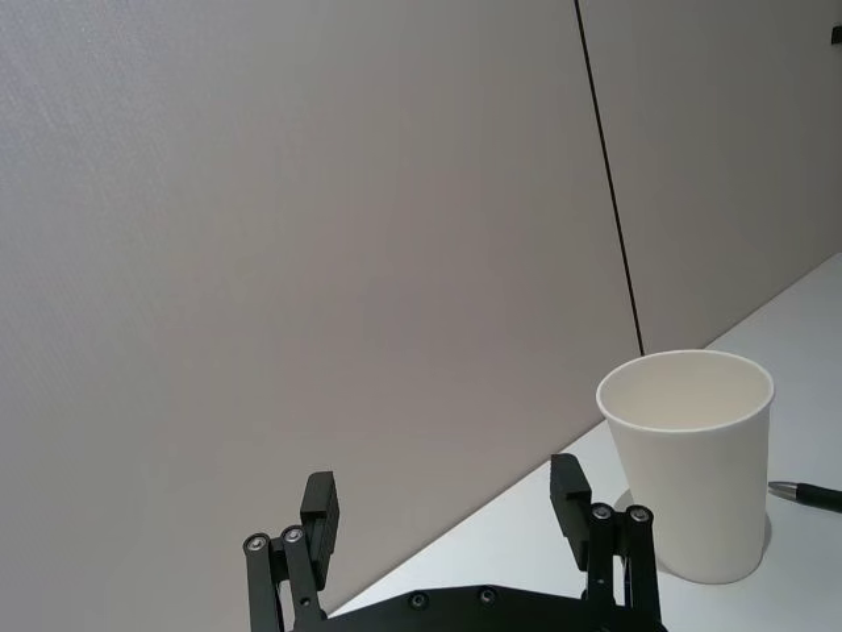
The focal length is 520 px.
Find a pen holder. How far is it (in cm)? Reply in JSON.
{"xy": [687, 461], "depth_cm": 25.8}
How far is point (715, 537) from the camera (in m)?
0.28
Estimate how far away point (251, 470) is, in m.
0.31
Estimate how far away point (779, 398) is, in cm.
43.4
